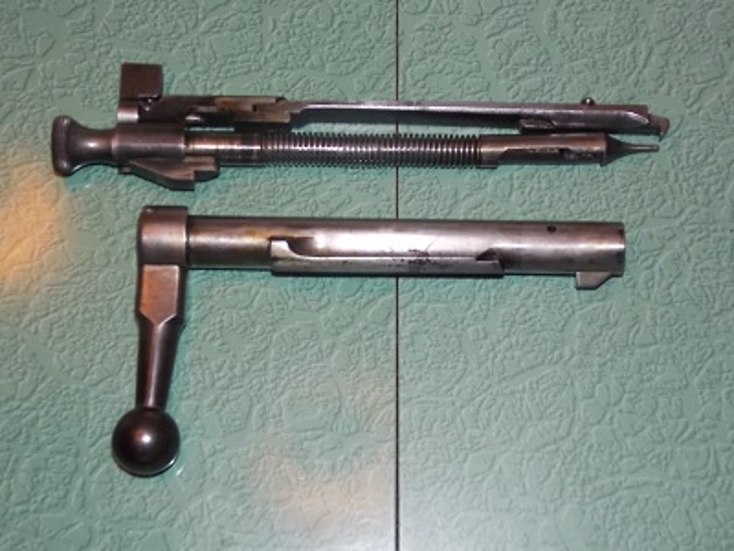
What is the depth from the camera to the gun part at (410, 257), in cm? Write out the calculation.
Edge pixels: (138, 254), (623, 273)
Physical size across the line of sight ≈ 15.0 cm
Apparent size = sqrt((623 - 138)^2 + (273 - 254)^2) = 485 px
Focal length ≈ 1480 px
Depth = focal length * physical size / apparent size = 1480 * 15.0 / 485 = 45.8 cm
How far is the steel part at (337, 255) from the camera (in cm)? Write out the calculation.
Edge pixels: (135, 246), (625, 267)
Physical size across the line of sight ≈ 15.2 cm
Apparent size = sqrt((625 - 135)^2 + (267 - 246)^2) = 490 px
Depth = focal length * physical size / apparent size = 1480 * 15.2 / 490 = 45.9 cm
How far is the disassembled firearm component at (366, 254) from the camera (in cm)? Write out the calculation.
Edge pixels: (136, 251), (624, 270)
Physical size across the line of sight ≈ 15.1 cm
Apparent size = sqrt((624 - 136)^2 + (270 - 251)^2) = 488 px
Depth = focal length * physical size / apparent size = 1480 * 15.1 / 488 = 45.8 cm
